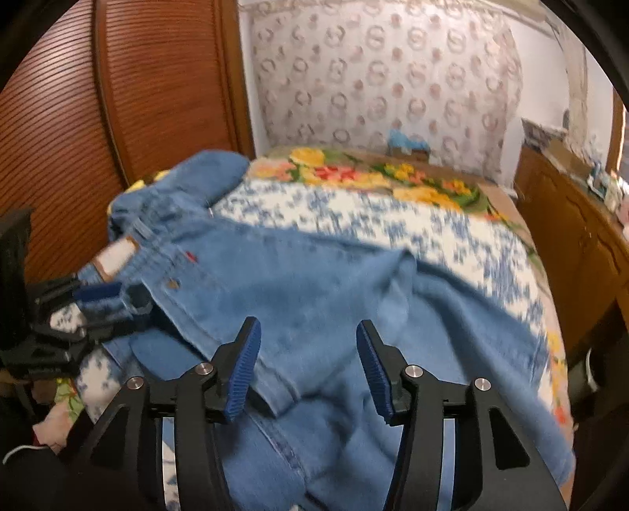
Determine whether the surface at <250, 122> is positioned farther from the camera than the surface at <365, 128>. Write 1 for yes and 0 for no.
1
Depth estimate for the surface at <355, 125>, please.
179 cm.
Where along the depth axis is the surface at <202, 260>, counting from the camera?
26 cm.
Give me the depth of the surface at <483, 168>.
151 cm.
